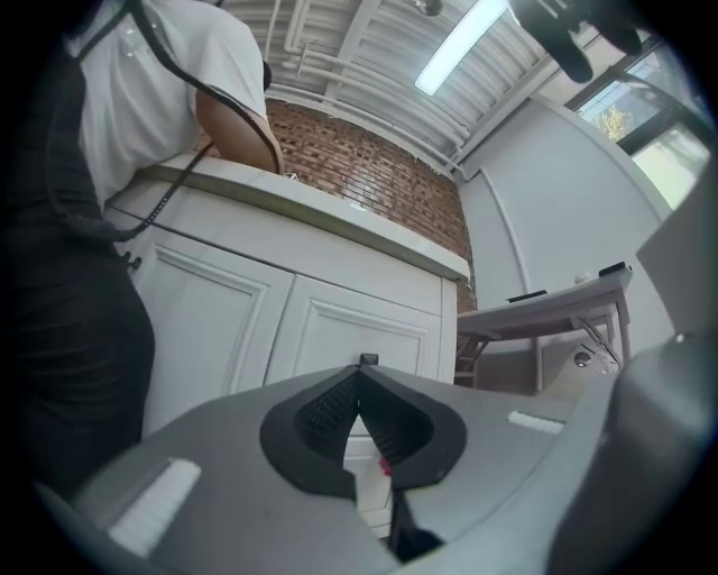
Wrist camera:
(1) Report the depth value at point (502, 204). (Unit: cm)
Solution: roughly 112.9 cm
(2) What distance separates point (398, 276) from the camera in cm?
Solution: roughly 32.1 cm
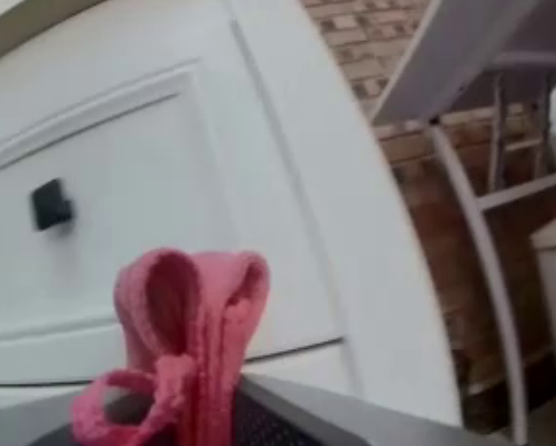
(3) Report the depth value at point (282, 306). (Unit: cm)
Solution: roughly 14.7 cm
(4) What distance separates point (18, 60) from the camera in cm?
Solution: roughly 18.7 cm
